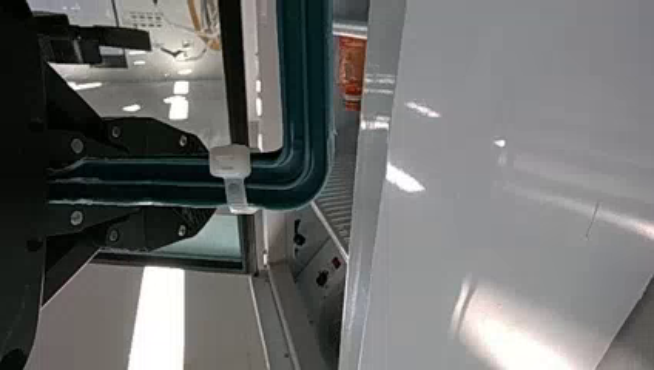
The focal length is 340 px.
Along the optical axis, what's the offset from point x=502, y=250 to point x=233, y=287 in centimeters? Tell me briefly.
174.0 centimetres.
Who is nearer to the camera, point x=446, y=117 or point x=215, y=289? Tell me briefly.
Point x=446, y=117.
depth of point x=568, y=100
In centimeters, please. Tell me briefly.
Point x=568, y=100 sits about 24.6 centimetres away.
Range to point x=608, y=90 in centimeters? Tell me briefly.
Its depth is about 25.5 centimetres.
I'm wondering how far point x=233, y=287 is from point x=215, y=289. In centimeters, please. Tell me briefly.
Roughly 11.0 centimetres in a straight line.
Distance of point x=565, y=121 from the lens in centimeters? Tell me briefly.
It's 25.4 centimetres away.
